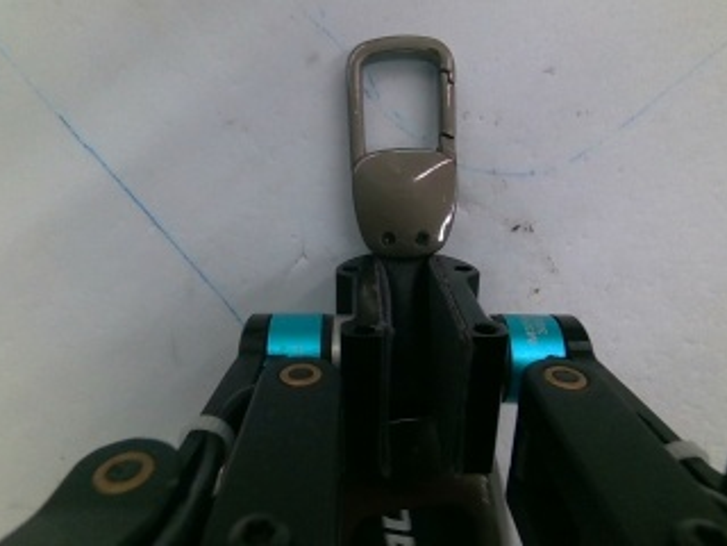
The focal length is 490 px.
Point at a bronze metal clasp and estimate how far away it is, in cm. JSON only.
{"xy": [403, 160], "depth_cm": 8.2}
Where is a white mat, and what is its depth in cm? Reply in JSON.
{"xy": [42, 228], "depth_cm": 10.2}
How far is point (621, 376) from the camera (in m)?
0.108
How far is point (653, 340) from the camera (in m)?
0.107
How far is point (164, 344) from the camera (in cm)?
10.5
